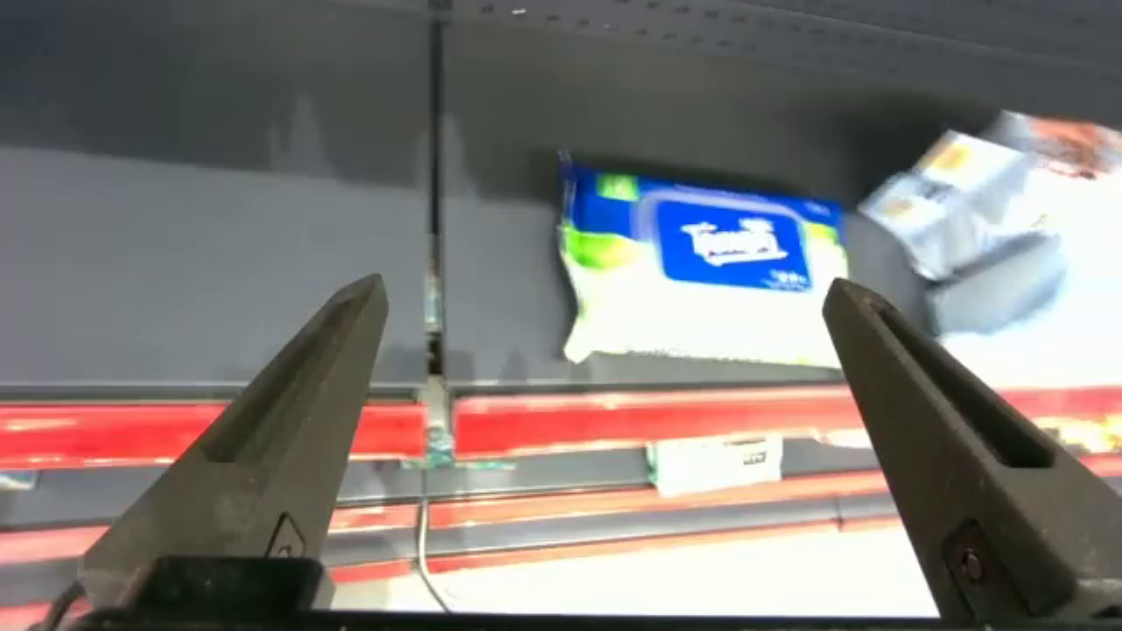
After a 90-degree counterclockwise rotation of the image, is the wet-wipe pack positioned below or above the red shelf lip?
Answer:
Above
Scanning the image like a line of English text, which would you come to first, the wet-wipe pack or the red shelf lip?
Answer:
The red shelf lip
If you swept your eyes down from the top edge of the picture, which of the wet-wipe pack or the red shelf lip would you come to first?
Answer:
The wet-wipe pack
